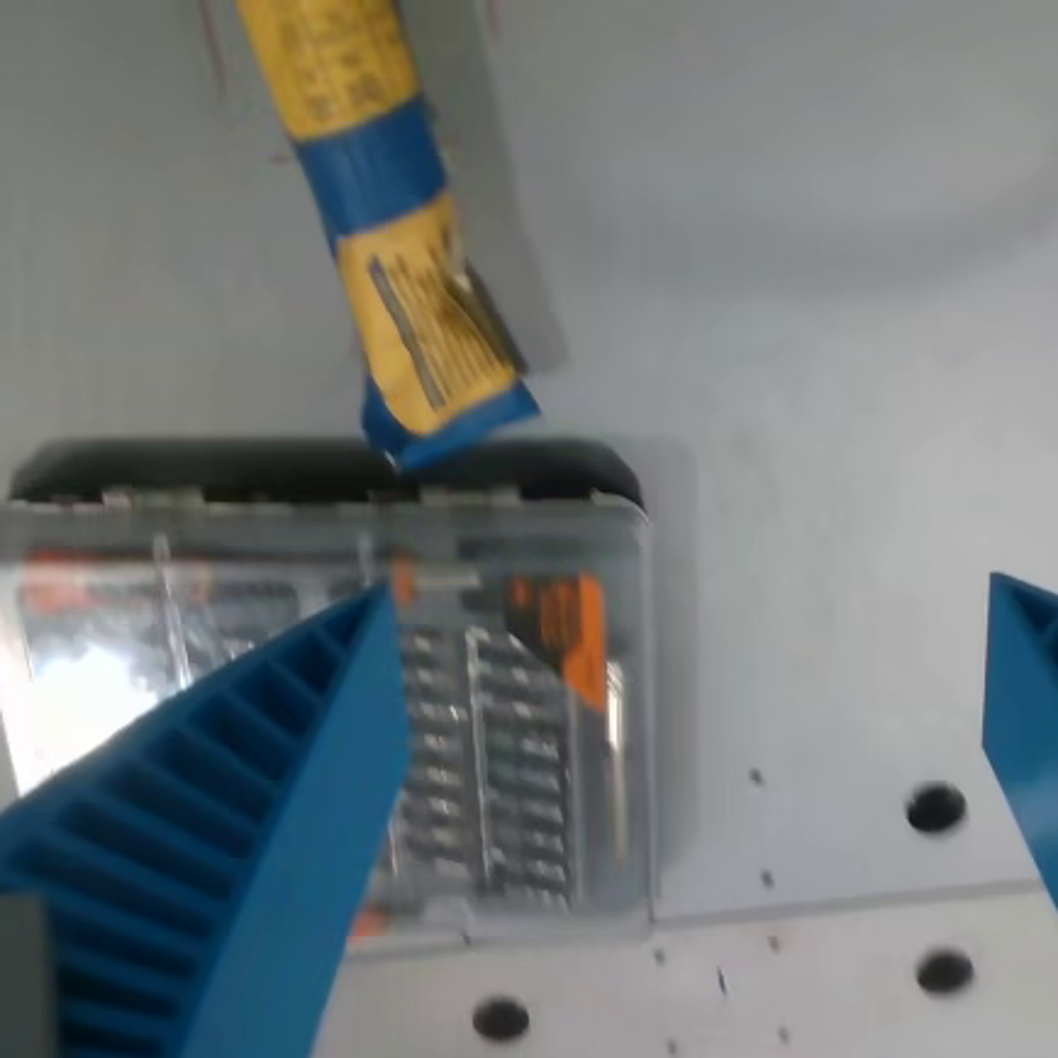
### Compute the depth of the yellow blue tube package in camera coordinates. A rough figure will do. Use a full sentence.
The estimated depth of the yellow blue tube package from the camera is 315 mm.

